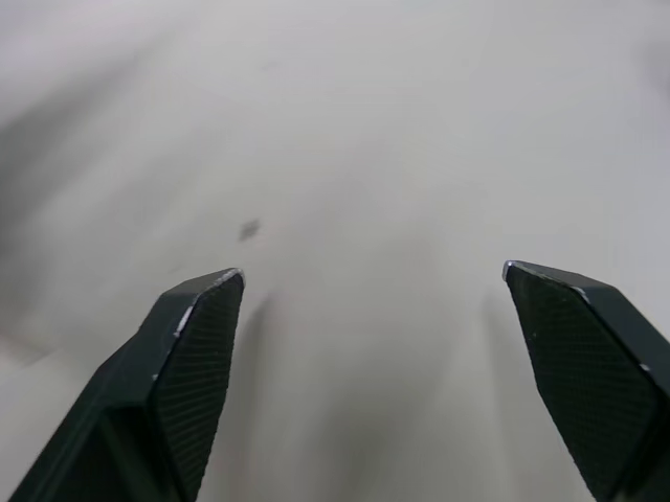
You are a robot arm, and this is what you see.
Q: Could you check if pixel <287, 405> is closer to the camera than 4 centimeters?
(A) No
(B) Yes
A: A
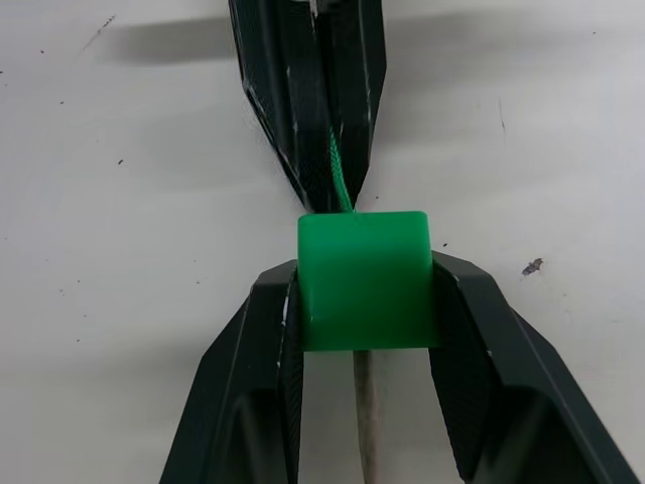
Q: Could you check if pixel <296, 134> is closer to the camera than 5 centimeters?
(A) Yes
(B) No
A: B
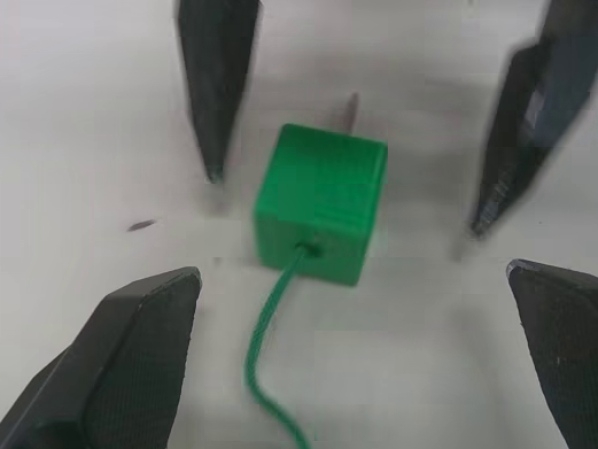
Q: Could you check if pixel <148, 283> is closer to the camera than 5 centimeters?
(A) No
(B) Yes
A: A
